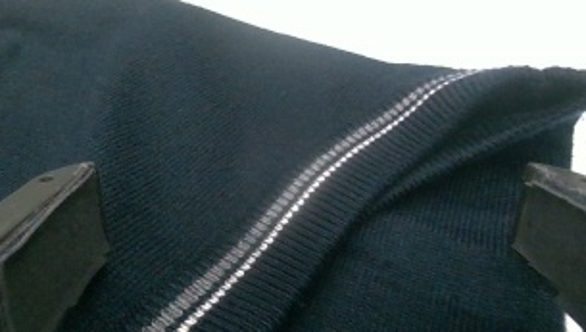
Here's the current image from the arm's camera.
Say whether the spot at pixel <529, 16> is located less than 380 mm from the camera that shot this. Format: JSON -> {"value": true}
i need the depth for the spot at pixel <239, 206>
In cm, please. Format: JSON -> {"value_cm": 12}
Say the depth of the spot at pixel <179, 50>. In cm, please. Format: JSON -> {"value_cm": 19}
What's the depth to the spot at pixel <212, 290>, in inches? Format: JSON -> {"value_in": 4}
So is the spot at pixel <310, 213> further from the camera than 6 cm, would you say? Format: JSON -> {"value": true}
